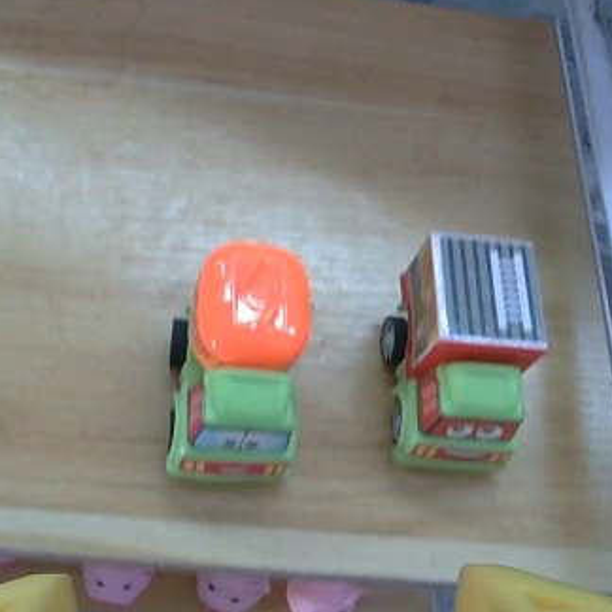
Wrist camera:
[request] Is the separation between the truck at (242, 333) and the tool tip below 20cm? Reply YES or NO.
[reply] YES
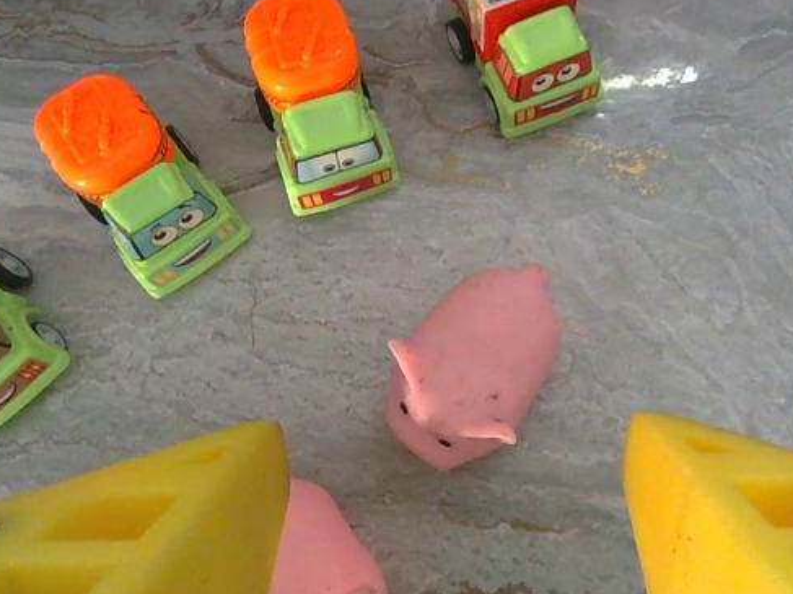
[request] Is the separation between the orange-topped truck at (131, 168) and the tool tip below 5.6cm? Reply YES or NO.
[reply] NO
